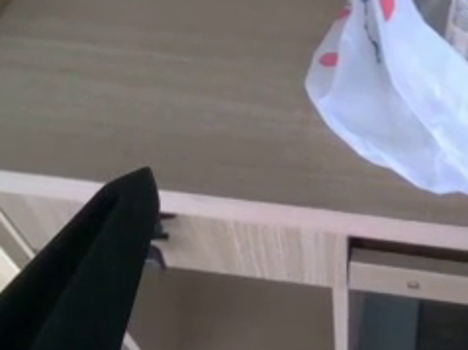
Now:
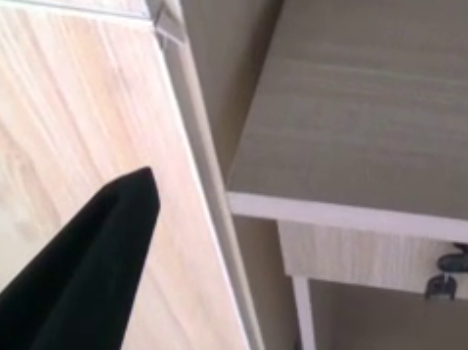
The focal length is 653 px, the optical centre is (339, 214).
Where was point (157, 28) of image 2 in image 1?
out of view
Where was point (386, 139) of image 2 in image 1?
[76, 110]
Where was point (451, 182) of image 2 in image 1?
[124, 150]
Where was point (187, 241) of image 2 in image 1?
out of view
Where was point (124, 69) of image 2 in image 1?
out of view
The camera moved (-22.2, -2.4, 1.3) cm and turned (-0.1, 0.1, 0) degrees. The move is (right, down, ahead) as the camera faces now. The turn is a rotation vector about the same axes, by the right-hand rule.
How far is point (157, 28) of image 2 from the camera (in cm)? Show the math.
Match in image 1: out of view, so can't triangulate
Depth ≈ 37.1 cm
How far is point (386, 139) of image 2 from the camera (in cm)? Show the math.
Match in image 1: (76, 110)
Lens distortion: small
With the camera's turn undone = (76, 110) rotated by (0.1, -0.1, 0) degrees = (75, 109)
Disparity in x = 75 - 386 = -311 px
Pixels from centre = 75 - 339 = -264 px
Depth = (focal length * move right - pixels from centre * move ahead) / disparity = (653 * (-22.2) - (-264) * 1.3) / (-311) = (-14496.6 - (-343.2)) / (-311) = -14153.4 / (-311) = 45.5 cm
